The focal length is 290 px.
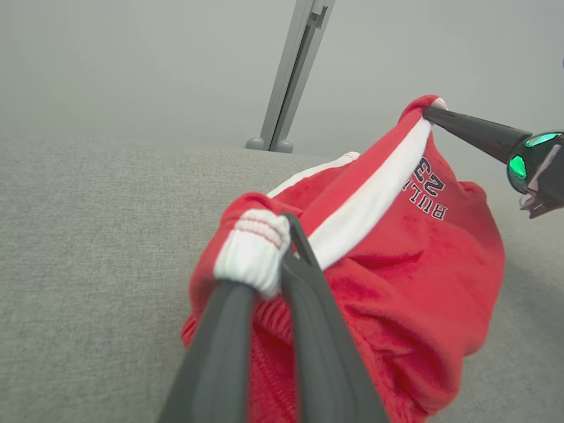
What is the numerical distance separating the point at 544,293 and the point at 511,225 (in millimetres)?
116

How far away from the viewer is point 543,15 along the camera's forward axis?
1.828 ft

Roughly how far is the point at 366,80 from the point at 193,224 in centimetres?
52.4

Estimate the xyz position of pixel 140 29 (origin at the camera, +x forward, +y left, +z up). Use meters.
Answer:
(0.422, 0.216, 0.278)

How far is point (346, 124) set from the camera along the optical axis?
2.091ft

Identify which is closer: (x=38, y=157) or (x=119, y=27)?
(x=38, y=157)

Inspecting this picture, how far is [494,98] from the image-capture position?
0.680 meters

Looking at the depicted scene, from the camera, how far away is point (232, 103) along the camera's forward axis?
540mm

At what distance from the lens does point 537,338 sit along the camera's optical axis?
207mm

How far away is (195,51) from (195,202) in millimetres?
370

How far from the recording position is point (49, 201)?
0.572 feet

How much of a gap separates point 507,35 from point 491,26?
2.15 inches

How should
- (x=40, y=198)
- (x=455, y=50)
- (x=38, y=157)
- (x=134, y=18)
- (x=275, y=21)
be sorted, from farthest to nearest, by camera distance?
(x=455, y=50)
(x=275, y=21)
(x=134, y=18)
(x=38, y=157)
(x=40, y=198)

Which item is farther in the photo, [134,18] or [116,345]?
[134,18]

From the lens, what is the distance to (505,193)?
0.436 m

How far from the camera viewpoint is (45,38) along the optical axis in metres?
0.397

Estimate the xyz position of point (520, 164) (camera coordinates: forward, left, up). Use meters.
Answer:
(0.205, -0.174, 0.034)

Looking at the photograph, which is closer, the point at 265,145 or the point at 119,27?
the point at 119,27

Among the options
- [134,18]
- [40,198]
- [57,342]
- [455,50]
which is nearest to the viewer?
[57,342]

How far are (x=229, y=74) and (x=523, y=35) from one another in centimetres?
62.2

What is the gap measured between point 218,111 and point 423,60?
425mm

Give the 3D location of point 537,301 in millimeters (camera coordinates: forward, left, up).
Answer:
(241, -218, -77)

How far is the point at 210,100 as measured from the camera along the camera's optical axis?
0.525m
